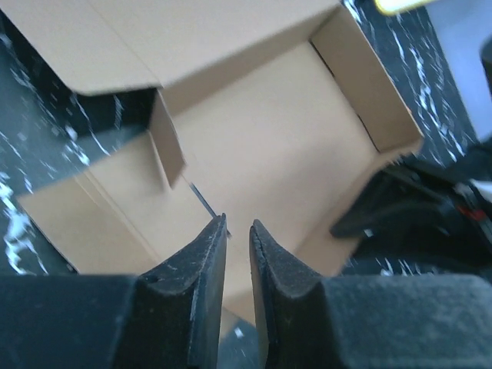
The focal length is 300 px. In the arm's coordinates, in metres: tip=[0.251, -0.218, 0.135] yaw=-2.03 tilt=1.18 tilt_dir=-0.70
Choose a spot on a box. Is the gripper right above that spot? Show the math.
Box: at (286, 108)
Where the gripper would land: (165, 239)
Offset right in the picture: about 0.129 m
Offset up in the picture: about 0.153 m
Picture right, in the arm's axes = (cos(yaw), sin(yaw)) = (cos(-2.03), sin(-2.03)) = (-0.443, -0.896)
Picture up, in the arm's axes = (-sin(yaw), cos(yaw)) = (0.896, -0.443)
Move = offset right * picture right + offset up * picture up = 0.129 * (-0.443, -0.896) + 0.153 * (0.896, -0.443) = (0.080, -0.183) m
New position = tip + move = (0.251, -0.218) + (0.080, -0.183) = (0.331, -0.401) m
Length of the move = sqrt(0.080^2 + (-0.183)^2) = 0.200 m
Lined up (within 0.02 m)? 0.200 >= 0.02, so no
